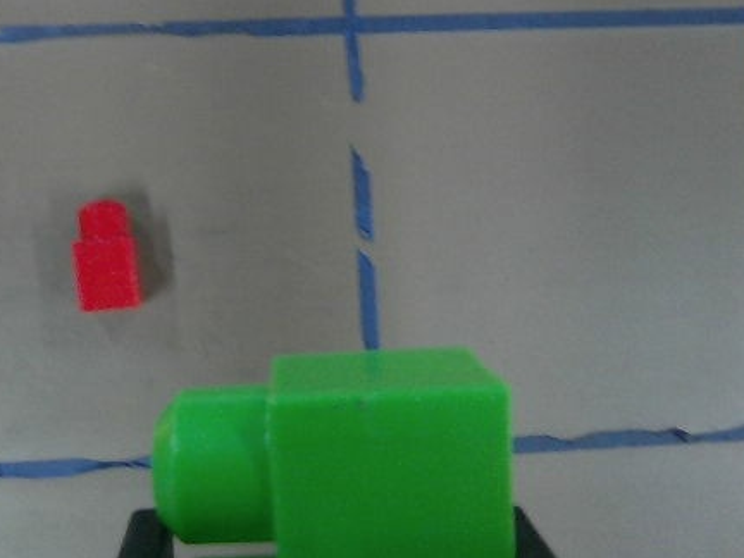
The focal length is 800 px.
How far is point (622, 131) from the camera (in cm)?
45.6
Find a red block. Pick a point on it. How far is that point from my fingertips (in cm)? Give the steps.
Where the fingertips would meet: pixel (325, 546), depth ≈ 16.0 cm
Red block: pixel (104, 254), depth ≈ 41.3 cm
Forward = object depth - fingertip depth = 41.3 - 16.0 = 25.3 cm
Right of the fingertips ≈ -9.6 cm
Down from the fingertips ≈ -6.0 cm
Total distance = √(forward² + right² + down²) = √(25.3² + (-9.6)² + (-6.0)²) = 27.7 cm
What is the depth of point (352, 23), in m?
0.446
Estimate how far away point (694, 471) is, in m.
0.464
